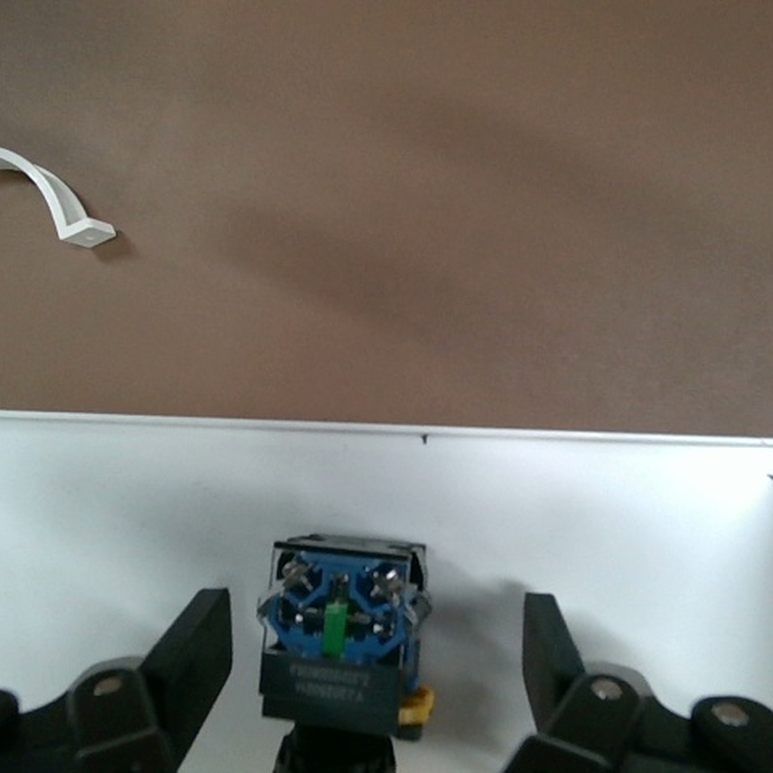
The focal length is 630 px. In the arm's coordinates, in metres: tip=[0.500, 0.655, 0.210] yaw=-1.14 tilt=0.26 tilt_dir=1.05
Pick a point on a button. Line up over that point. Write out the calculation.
Button: pixel (337, 632)
Going straight down, the gripper lands at: (381, 615)
Error right in the picture ≈ -0.007 m
Error up in the picture ≈ 0.002 m
Picture right, in the arm's axes = (cos(yaw), sin(yaw)) = (cos(-1.14), sin(-1.14)) = (0.418, -0.909)
Picture up, in the arm's axes = (-sin(yaw), cos(yaw)) = (0.909, 0.418)
Move = error right × picture right + error up × picture up = -0.007 × (0.418, -0.909) + 0.002 × (0.909, 0.418) = (-0.001, 0.007) m
New position = tip + move = (0.500, 0.655) + (-0.001, 0.007) = (0.499, 0.662) m
Length of the move = √((-0.001)² + 0.007²) = 0.007 m
Already lined up (within 0.02 m)? 0.007 < 0.02, so yes
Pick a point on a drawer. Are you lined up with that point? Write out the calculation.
Drawer: pixel (677, 516)
Going straight down, the gripper lands at: (381, 615)
Error right in the picture ≈ 0.078 m
Error up in the picture ≈ 0.026 m
Picture right, in the arm's axes = (cos(yaw), sin(yaw)) = (cos(-1.14), sin(-1.14)) = (0.418, -0.909)
Picture up, in the arm's axes = (-sin(yaw), cos(yaw)) = (0.909, 0.418)
Move = error right × picture right + error up × picture up = 0.078 × (0.418, -0.909) + 0.026 × (0.909, 0.418) = (0.056, -0.060) m
New position = tip + move = (0.500, 0.655) + (0.056, -0.060) = (0.556, 0.595) m
Length of the move = √(0.056² + (-0.060)²) = 0.082 m
Lined up (within 0.02 m)? 0.082 ≥ 0.02, so no
